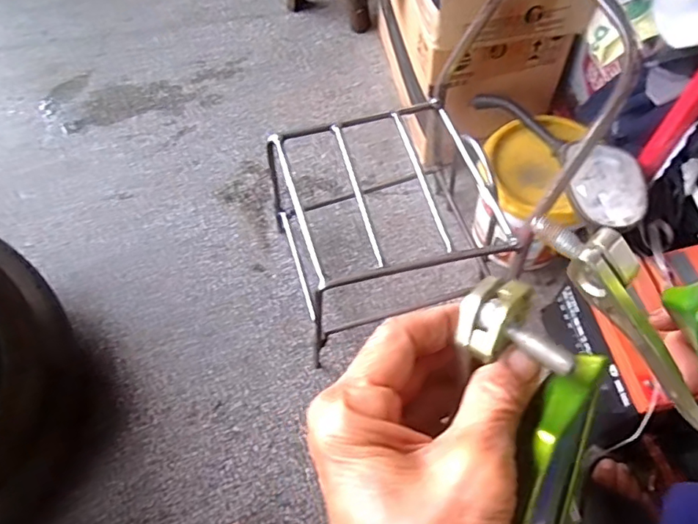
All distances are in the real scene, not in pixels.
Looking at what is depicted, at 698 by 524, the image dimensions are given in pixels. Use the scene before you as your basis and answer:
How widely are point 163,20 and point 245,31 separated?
0.189 m

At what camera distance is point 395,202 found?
0.888 m

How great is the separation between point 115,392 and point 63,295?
182mm

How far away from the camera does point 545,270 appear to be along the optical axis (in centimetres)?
80.5

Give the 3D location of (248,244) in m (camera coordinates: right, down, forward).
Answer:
(-0.164, -0.029, 0.851)

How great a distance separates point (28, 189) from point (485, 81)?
786mm

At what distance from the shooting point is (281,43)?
108.0 centimetres

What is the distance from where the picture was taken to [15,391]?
601mm

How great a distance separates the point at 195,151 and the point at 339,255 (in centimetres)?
34.5

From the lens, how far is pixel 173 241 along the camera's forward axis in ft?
2.805

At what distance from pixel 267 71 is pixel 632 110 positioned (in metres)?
0.679

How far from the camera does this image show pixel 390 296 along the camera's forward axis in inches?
31.40

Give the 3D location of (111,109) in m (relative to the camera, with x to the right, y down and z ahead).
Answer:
(-0.458, -0.294, 1.004)

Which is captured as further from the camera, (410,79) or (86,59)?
(86,59)

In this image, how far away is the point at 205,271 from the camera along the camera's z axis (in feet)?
2.715

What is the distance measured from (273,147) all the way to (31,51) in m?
0.761

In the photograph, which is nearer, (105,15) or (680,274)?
(680,274)

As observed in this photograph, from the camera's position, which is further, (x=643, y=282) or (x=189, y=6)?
(x=189, y=6)

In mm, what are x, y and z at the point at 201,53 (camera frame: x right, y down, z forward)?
(-305, -431, 1074)

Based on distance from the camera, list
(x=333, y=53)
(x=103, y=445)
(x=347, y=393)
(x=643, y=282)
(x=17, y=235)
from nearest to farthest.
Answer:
(x=347, y=393), (x=643, y=282), (x=103, y=445), (x=17, y=235), (x=333, y=53)

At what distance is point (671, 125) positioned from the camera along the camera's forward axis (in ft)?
1.968

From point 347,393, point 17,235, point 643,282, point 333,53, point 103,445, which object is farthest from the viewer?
point 333,53

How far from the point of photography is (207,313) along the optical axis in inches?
30.93
